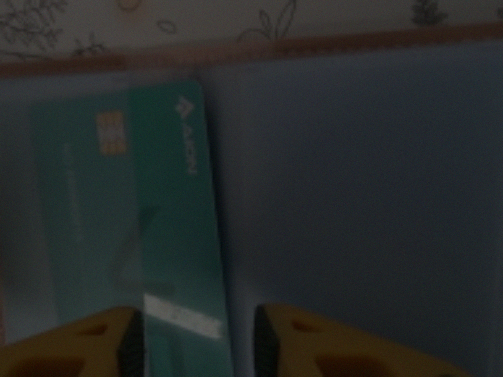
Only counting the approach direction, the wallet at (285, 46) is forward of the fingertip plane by 38 millimeters.
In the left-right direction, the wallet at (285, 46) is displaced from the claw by 20 millimeters to the right.
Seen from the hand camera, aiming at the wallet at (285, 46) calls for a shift up.
